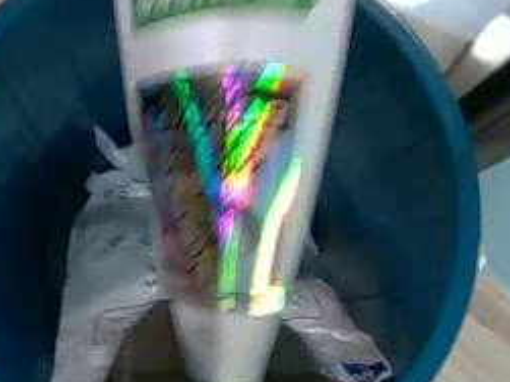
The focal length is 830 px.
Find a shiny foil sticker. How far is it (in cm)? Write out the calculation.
Position in the image: (224, 165)
Edge pixels: (218, 68), (224, 310)
Size in the image = √((224 − 218)² + (310 − 68)²) = 242 px
Physical size ≈ 2.2 cm
Depth = focal length × physical size ÷ size in the image = 830 × 2.2 ÷ 242 = 7.5 cm
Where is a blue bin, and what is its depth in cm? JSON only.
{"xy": [7, 145], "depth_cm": 51.6}
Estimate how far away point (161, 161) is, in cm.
7.9
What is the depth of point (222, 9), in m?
0.075
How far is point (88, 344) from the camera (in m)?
0.475
